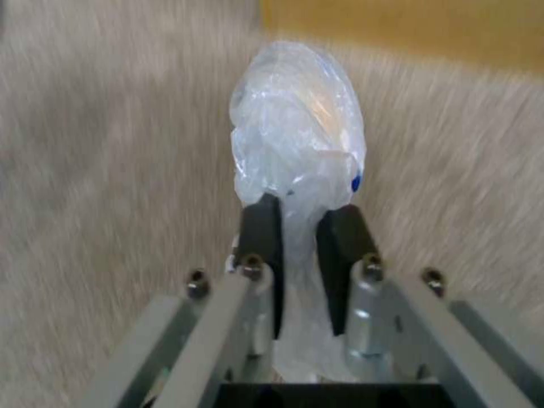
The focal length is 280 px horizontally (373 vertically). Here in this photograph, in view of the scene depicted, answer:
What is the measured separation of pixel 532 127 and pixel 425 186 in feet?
0.283

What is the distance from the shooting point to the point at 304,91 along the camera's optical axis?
0.412 ft

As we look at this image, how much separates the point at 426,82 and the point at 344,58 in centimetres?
7.2

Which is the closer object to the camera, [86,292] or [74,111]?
[86,292]

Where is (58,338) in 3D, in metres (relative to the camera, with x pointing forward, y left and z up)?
(0.215, 0.169, -0.080)

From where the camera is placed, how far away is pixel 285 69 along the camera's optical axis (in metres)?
0.129

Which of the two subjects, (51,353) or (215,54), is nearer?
(51,353)

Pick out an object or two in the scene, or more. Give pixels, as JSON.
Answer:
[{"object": "crumpled clear plastic wad", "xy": [297, 130]}]

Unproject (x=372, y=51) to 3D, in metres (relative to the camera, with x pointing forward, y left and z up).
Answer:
(0.246, -0.091, 0.102)

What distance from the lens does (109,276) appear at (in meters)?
0.225

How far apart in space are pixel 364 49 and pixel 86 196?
0.278 meters

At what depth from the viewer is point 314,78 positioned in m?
0.129

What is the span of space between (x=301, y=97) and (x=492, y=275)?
154 mm

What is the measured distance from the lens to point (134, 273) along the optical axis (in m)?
0.221

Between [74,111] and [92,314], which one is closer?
[92,314]

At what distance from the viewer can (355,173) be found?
4.84 inches

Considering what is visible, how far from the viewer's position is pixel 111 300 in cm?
21.7

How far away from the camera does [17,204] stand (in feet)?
0.889
